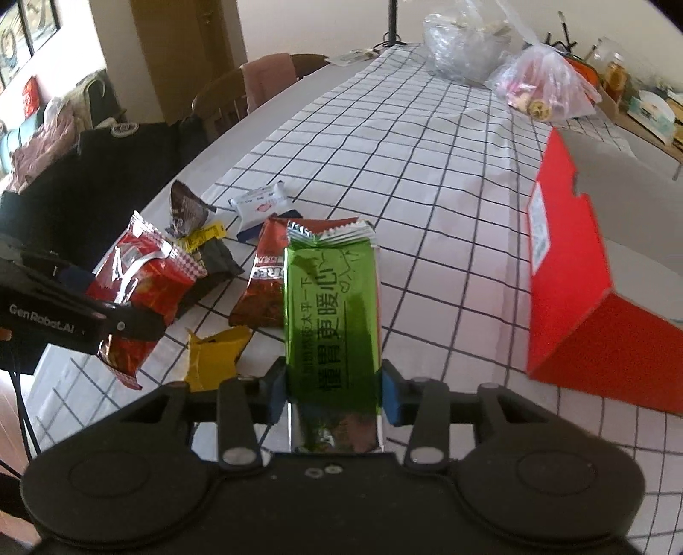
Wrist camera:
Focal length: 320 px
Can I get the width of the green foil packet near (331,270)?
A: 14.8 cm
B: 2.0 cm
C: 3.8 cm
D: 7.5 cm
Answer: C
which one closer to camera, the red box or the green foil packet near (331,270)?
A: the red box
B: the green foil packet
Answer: B
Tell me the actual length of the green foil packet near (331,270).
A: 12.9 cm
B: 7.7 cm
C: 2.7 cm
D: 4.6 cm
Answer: B
